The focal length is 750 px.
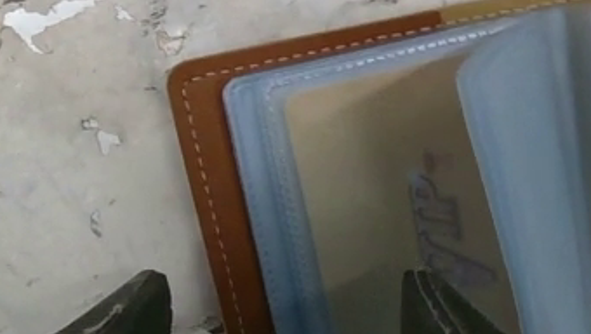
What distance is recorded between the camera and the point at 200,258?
0.546 ft

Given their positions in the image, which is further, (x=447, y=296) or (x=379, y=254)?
(x=379, y=254)

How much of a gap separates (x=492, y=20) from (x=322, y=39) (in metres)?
0.036

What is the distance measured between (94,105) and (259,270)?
5.0 centimetres

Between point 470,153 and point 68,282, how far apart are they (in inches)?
3.60

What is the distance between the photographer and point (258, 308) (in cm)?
16.9

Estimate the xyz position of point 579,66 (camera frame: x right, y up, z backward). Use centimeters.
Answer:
(6.0, 2.1, -15.7)

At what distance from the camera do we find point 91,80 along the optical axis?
0.513ft

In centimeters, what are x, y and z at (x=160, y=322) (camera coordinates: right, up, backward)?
(-2.5, -3.0, -14.3)

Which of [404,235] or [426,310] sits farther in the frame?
[404,235]

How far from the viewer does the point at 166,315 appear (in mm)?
149

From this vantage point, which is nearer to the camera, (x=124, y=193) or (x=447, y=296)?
(x=447, y=296)

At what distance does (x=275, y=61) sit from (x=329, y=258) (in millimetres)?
45

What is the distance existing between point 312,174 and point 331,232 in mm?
14

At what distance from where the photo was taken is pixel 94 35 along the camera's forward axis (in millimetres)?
154

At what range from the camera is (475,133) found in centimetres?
15.8

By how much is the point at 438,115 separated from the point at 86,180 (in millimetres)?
76

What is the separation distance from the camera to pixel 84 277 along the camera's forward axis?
0.166m

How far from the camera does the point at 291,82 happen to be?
158mm

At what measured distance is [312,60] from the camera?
158mm

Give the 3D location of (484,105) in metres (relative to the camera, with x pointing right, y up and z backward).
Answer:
(0.040, 0.013, -0.157)
